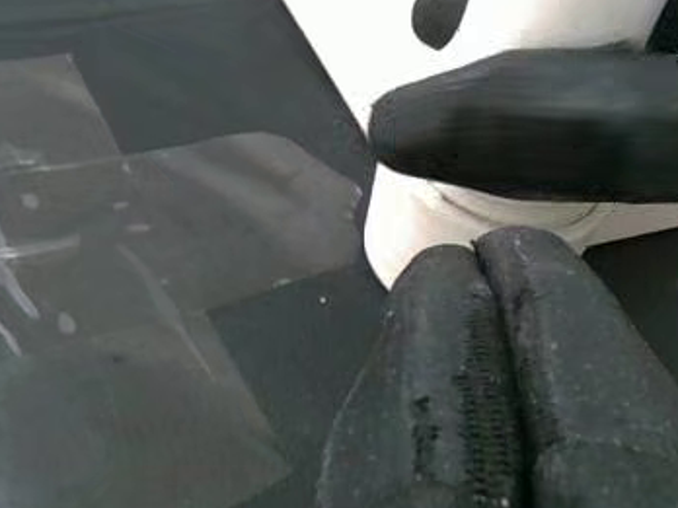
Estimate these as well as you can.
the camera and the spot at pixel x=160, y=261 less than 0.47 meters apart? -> Yes
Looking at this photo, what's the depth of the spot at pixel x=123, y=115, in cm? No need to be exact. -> 23
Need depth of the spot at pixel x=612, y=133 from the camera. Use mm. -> 119
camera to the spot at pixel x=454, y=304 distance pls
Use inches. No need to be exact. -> 3
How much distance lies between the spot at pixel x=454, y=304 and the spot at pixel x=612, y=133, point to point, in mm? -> 59
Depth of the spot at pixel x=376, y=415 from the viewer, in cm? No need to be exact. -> 7
